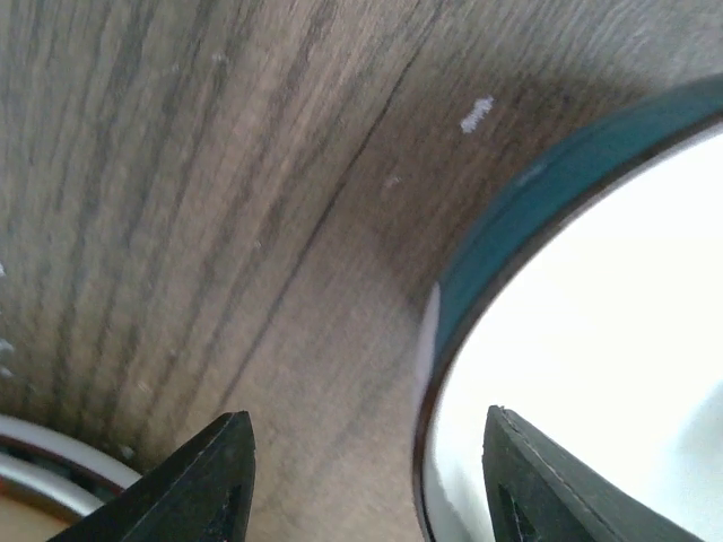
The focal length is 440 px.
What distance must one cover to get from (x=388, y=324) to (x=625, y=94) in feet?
0.269

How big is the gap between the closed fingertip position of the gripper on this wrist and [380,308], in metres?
0.041

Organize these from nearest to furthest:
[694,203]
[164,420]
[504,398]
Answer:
[694,203] → [504,398] → [164,420]

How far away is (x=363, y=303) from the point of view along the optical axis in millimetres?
127

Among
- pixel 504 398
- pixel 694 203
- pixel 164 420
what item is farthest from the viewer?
pixel 164 420

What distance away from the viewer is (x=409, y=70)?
10.3 centimetres

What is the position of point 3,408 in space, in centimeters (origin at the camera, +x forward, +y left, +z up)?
(15.5, 12.8, -4.7)

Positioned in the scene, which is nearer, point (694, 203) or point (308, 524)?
point (694, 203)

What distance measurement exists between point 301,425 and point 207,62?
0.360 feet

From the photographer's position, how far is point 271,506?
0.162 metres

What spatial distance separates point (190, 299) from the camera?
0.131 m

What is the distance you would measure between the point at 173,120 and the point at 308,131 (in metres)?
0.035

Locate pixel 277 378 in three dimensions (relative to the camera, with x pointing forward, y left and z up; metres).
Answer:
(0.139, 0.028, -0.033)

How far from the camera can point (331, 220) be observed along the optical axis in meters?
0.118

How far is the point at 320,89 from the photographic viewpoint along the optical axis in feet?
0.347

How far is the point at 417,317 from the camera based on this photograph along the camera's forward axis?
12.7cm

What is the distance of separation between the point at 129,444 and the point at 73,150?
102mm

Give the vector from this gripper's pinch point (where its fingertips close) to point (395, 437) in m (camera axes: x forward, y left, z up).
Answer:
(0.050, -0.009, -0.019)

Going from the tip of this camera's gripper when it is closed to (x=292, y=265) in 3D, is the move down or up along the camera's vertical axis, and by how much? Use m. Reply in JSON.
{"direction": "up", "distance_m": 0.037}

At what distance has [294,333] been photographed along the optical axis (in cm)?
13.3

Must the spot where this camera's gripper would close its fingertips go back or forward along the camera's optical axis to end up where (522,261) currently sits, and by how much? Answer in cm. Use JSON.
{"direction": "back", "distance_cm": 3.6}

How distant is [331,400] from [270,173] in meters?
0.073

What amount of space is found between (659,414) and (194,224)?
14.5 centimetres

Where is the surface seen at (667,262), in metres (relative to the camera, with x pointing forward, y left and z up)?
(0.107, -0.074, 0.003)

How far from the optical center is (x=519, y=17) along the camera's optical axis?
0.096 metres

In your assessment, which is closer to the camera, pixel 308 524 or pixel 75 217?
pixel 75 217

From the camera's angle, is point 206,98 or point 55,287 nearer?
point 206,98
